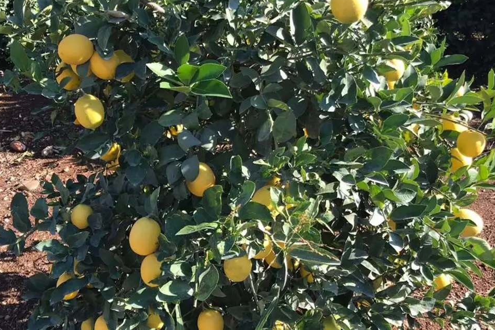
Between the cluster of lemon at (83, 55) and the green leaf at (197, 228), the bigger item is the cluster of lemon.
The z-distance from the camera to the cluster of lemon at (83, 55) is 1.38 m.
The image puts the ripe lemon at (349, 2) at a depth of 1.23 m.
